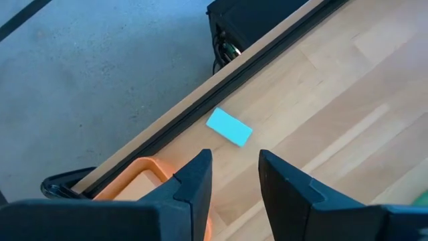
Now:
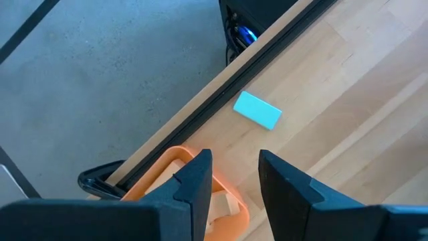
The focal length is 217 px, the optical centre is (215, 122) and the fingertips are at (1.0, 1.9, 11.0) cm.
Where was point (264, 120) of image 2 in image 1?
[236, 137]
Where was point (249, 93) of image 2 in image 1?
[222, 110]
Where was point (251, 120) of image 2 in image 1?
[222, 136]
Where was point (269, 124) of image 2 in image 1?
[240, 142]
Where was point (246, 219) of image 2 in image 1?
[208, 236]
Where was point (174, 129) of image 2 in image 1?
[149, 138]
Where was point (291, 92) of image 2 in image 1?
[263, 112]
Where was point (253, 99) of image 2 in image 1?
[225, 116]
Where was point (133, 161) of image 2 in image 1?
[103, 168]
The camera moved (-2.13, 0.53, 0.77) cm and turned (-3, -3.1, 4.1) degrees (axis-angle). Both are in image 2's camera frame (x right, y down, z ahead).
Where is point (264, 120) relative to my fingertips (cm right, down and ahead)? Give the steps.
In image 1: (236, 137)
Lens distortion: small
Without the rotation = (236, 137) rotated by (3, 3.1, -4.1) degrees = (248, 124)
Parallax in x = 248 - 264 = -16 px
Pixels from centre = 248 - 215 = 33 px
Depth = (focal length × move right - pixels from centre × move ahead) / parallax = (217 × (-2.13) - 33 × 0.77) / (-16) = (-462.21 - 25.41) / (-16) = -487.62 / (-16) = 30.5 cm
Right of the camera = (x - centre x) × depth / focal length = (264 - 215) × 30.5 / 217 = 6.9 cm
Down from the camera = (y - centre y) × depth / focal length = (120 - 122) × 30.5 / 217 = -0.3 cm
From the fingertips = (right, down, depth) - fingertips = (6.9, -0.3, 30.5) - (1.0, 1.9, 11.0) = (5.9, -2.2, 19.5) cm
Would the fingertips close on that exact spot? no
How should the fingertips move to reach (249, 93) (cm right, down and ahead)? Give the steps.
In image 1: (222, 110)
Lens distortion: small
Without the rotation = (222, 110) rotated by (3, 3.1, -4.1) degrees = (233, 98)
Parallax in x = 233 - 249 = -16 px
Pixels from centre = 233 - 215 = 18 px
Depth = (focal length × move right - pixels from centre × move ahead) / parallax = (217 × (-2.13) - 18 × 0.77) / (-16) = (-462.21 - 13.86) / (-16) = -476.07 / (-16) = 29.8 cm
Right of the camera = (x - centre x) × depth / focal length = (249 - 215) × 29.8 / 217 = 4.7 cm
Down from the camera = (y - centre y) × depth / focal length = (93 - 122) × 29.8 / 217 = -4.0 cm
From the fingertips = (right, down, depth) - fingertips = (4.7, -4.0, 29.8) - (1.0, 1.9, 11.0) = (3.7, -5.9, 18.8) cm
Would the fingertips close on that exact spot? no
